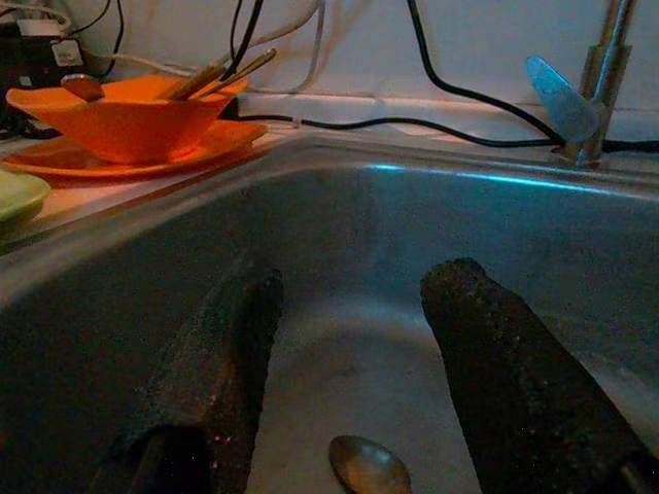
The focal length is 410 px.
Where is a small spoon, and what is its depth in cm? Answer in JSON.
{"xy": [369, 464], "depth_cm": 29.6}
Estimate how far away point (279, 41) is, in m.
0.467
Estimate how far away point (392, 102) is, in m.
0.431
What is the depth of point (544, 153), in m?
0.356
